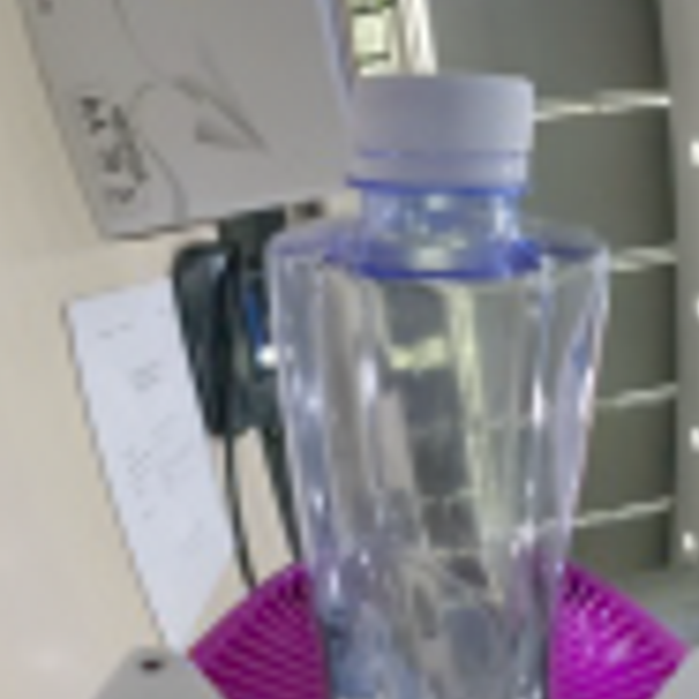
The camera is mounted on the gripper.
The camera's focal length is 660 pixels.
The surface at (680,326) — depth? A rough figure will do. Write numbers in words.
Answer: two hundred thirteen inches
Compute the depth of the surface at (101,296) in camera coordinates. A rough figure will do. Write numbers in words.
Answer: twenty inches
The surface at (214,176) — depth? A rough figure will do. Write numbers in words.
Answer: eighteen inches
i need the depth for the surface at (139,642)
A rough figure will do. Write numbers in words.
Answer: eighteen inches
